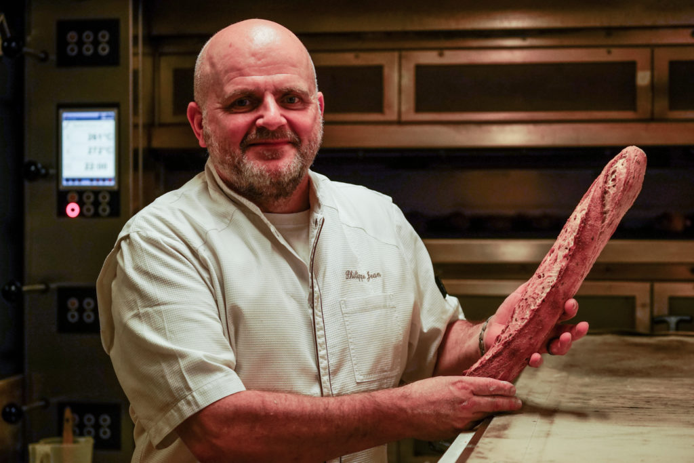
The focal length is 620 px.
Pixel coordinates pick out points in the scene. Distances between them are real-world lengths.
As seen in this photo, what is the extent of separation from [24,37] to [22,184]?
0.51 meters

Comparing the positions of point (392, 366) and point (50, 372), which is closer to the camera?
point (392, 366)

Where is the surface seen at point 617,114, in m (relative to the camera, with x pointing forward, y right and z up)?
(2.22, 0.97, 0.42)

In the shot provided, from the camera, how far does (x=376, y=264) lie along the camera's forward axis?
1312 millimetres

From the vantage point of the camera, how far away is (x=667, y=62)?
2201 mm

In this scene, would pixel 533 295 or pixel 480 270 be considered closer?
pixel 533 295

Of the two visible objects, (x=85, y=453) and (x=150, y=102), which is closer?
(x=85, y=453)

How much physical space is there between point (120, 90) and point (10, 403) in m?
1.09

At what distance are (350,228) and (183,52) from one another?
4.57 feet

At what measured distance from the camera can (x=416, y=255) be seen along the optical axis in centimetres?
144

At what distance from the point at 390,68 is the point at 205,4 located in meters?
0.75

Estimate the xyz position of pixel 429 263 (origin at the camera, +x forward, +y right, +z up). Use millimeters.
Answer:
(1439, 192, -74)

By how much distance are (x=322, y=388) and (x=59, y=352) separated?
132cm

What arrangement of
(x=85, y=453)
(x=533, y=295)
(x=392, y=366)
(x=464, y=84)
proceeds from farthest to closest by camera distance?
1. (x=464, y=84)
2. (x=85, y=453)
3. (x=392, y=366)
4. (x=533, y=295)

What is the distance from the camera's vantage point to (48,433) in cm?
210

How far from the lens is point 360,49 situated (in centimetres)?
231

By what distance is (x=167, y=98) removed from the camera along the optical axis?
2.38 metres

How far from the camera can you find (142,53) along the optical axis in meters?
2.24

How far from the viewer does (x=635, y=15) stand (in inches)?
86.1

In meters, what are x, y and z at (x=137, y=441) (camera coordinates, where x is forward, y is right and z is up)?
(1.22, -0.41, -0.41)

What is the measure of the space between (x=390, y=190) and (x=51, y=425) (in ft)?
5.22

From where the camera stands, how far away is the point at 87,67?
2104mm

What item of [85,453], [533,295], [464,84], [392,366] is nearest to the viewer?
[533,295]
